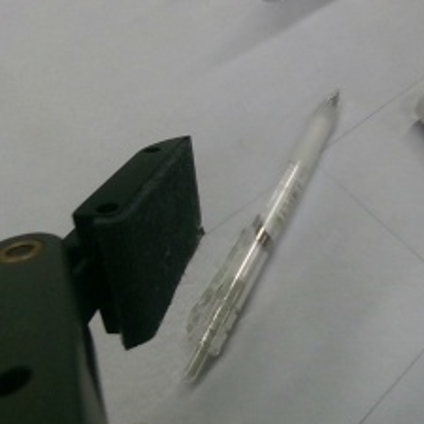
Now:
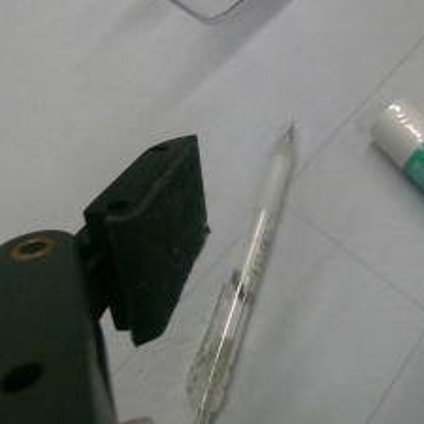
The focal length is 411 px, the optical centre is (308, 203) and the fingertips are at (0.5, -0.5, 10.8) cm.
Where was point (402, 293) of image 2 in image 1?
out of view
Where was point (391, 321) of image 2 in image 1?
[418, 296]
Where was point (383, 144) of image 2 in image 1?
out of view
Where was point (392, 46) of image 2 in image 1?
out of view
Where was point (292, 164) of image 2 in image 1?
[332, 129]
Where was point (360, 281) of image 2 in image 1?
[389, 251]
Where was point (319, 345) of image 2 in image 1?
[337, 308]
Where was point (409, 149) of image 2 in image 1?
out of view
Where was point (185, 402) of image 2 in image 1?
[183, 342]
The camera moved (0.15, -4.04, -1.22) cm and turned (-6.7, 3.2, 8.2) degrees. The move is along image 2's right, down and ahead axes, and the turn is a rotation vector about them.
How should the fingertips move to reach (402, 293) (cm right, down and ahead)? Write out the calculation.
Same point in image 1: out of view, so can't triangulate
Estimated depth ≈ 18.6 cm
Right of the camera = (x - centre x) * depth / focal length = (402 - 308) * 18.6 / 411 = 4.3 cm
Down from the camera = (y - centre y) * depth / focal length = (293 - 203) * 18.6 / 411 = 4.1 cm
Offset = (right, down, depth) - fingertips = (4.3, 4.1, 18.6) - (0.5, -0.5, 10.8) = (3.8, 4.6, 7.8) cm
Between the fingers? no
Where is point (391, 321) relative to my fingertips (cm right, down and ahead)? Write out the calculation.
Same point in image 1: (418, 296)
Lens distortion: small
With the camera's turn undone = (418, 296) rotated by (6.7, -3.2, -8.2) degrees = (400, 231)
Parallax in y = 231 - 321 = -90 px
Pixels from centre = 231 - 203 = 28 px
Depth = (focal length * move down - pixels from centre * move ahead) / parallax = (411 * (-4.04) - 28 * (-1.22)) / (-90) = (-1660.44 - (-34.16)) / (-90) = -1626.28 / (-90) = 18.1 cm
Right of the camera = (x - centre x) * depth / focal length = (391 - 308) * 18.1 / 411 = 3.7 cm
Down from the camera = (y - centre y) * depth / focal length = (321 - 203) * 18.1 / 411 = 5.2 cm
Offset = (right, down, depth) - fingertips = (3.7, 5.2, 18.1) - (0.5, -0.5, 10.8) = (3.2, 5.7, 7.3) cm
Between the fingers? no
